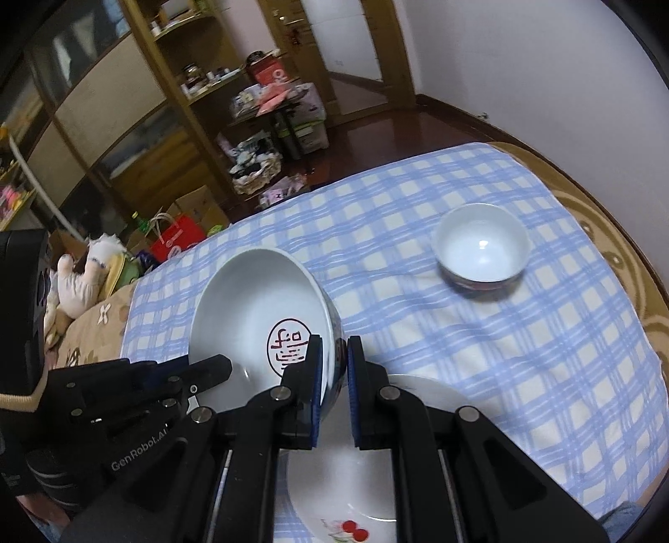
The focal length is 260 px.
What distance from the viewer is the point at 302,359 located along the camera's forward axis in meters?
0.156

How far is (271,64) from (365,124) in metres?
0.838

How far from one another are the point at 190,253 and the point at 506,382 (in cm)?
58.3

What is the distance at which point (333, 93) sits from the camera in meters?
1.544

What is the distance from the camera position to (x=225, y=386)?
6.11 inches

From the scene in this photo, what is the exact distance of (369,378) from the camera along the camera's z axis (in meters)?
0.089

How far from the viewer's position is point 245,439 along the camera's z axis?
0.055 m

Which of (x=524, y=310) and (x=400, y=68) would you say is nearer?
(x=524, y=310)

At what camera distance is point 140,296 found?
46.5cm

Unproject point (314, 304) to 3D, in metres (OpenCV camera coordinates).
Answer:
(-0.012, 0.017, 0.157)

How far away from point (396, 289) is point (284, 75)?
1.620 meters

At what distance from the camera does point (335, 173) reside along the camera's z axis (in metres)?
1.336

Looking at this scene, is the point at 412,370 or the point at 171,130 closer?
the point at 412,370

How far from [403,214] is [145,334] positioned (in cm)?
51.6

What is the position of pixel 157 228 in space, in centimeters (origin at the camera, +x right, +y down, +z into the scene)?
(-77.4, -21.3, 93.2)

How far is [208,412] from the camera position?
0.064 meters

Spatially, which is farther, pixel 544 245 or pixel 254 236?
pixel 254 236
